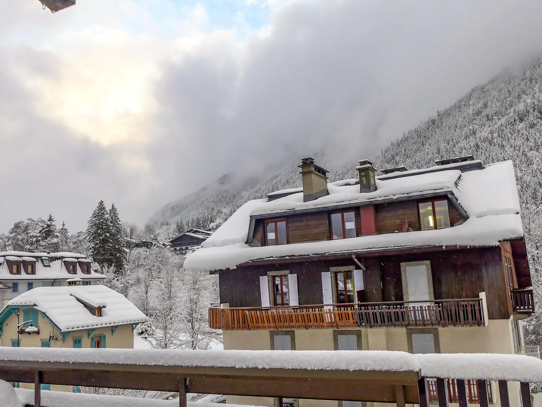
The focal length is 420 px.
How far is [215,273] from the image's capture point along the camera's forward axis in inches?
945

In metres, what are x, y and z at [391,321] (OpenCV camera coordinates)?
(5.13, 5.01, 18.13)

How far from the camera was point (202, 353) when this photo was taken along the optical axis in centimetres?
329

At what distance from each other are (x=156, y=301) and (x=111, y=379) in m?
50.3

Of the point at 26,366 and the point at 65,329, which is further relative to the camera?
the point at 65,329

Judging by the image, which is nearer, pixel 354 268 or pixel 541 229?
pixel 354 268

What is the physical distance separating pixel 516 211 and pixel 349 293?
8.09m

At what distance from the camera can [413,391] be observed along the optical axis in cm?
280

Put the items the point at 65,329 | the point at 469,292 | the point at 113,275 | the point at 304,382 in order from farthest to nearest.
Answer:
the point at 113,275 > the point at 65,329 > the point at 469,292 > the point at 304,382

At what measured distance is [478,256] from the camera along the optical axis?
18351 millimetres

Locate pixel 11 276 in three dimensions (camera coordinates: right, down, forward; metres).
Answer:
(-31.36, 8.83, 51.01)

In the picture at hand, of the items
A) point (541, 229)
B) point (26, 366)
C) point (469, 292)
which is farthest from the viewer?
point (541, 229)

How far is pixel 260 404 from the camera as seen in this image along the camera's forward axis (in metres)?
19.9

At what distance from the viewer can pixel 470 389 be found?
16.1 m

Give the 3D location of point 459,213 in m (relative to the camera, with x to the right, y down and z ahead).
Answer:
(8.42, 0.45, 19.04)

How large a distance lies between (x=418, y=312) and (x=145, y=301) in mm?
48213

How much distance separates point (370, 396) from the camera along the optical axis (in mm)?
2944

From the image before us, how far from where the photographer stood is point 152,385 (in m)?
3.50

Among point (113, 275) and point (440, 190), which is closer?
point (440, 190)

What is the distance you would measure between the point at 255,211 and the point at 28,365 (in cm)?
1887

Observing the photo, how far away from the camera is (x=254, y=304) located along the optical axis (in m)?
22.2

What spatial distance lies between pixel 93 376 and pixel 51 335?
31166 millimetres

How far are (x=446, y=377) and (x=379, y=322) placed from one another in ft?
54.0
